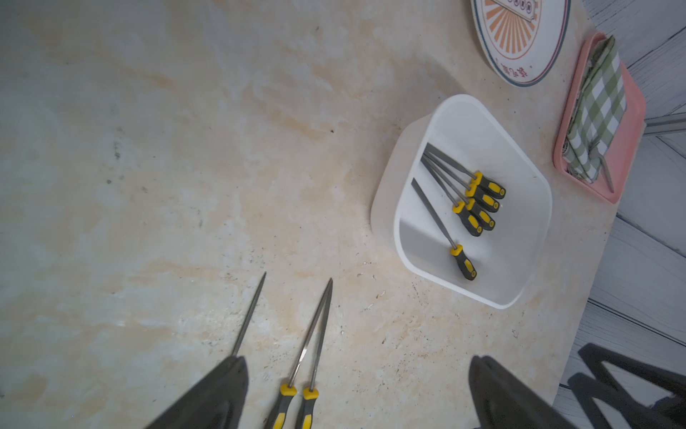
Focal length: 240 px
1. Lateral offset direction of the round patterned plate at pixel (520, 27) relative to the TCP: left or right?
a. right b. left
a. right
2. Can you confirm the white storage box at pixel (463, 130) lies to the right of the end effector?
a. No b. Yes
b. Yes
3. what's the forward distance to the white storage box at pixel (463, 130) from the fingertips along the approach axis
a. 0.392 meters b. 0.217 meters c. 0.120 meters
b. 0.217 meters
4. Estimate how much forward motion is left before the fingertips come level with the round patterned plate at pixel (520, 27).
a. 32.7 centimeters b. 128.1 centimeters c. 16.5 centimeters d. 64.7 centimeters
a. 32.7 centimeters
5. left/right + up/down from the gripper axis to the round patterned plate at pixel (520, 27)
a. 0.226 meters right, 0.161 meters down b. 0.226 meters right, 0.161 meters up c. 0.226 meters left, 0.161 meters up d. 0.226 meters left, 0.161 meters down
b. 0.226 meters right, 0.161 meters up
